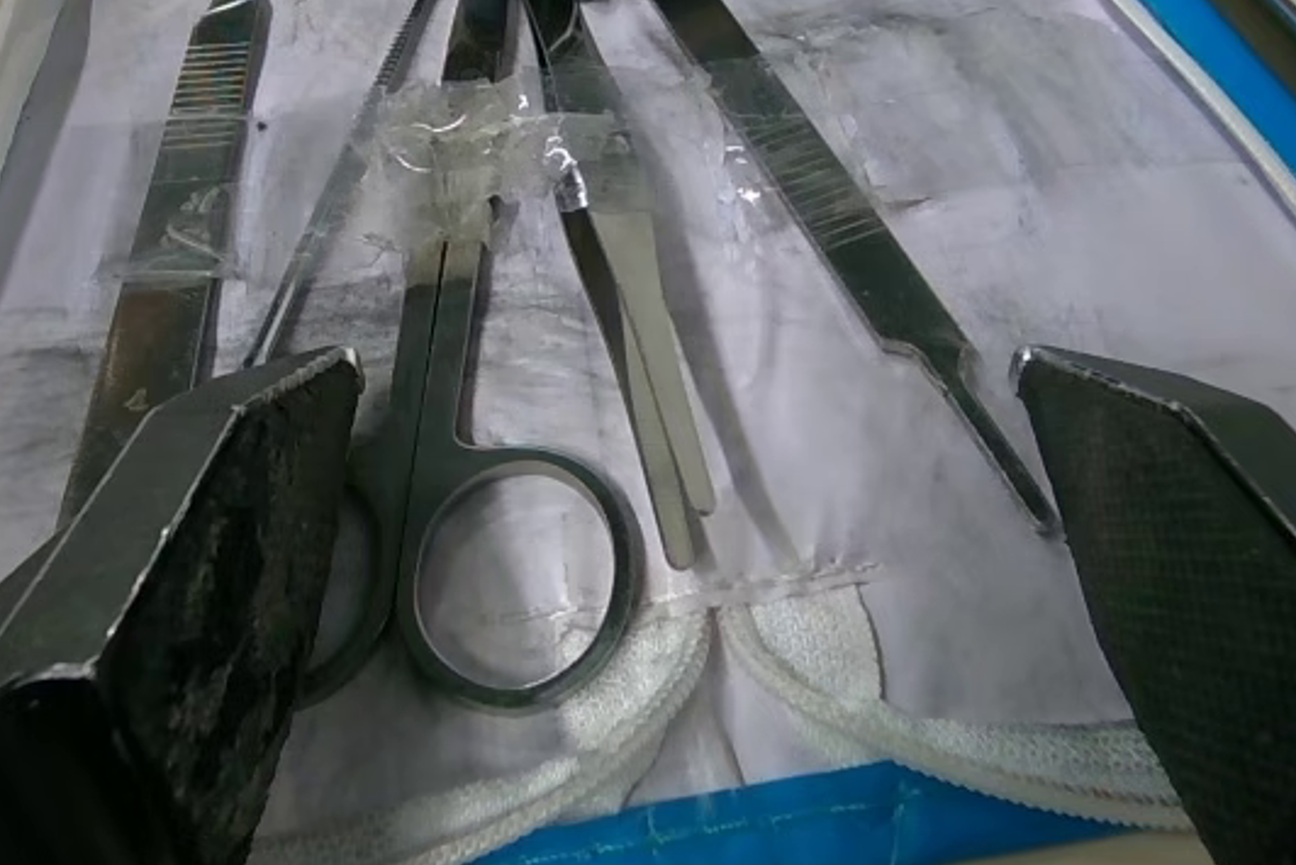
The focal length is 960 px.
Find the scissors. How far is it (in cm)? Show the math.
Position in the image: (420, 464)
Edge pixels: (369, 443), (624, 497)
Size in the image = √((624 − 369)² + (497 − 443)²) = 261 px
Real size ≈ 2.7 cm
Depth = focal length × real size ÷ size in the image = 960 × 2.7 ÷ 261 = 9.9 cm
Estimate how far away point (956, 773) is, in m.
0.076
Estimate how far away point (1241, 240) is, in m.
0.108
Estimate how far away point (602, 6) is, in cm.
14.4
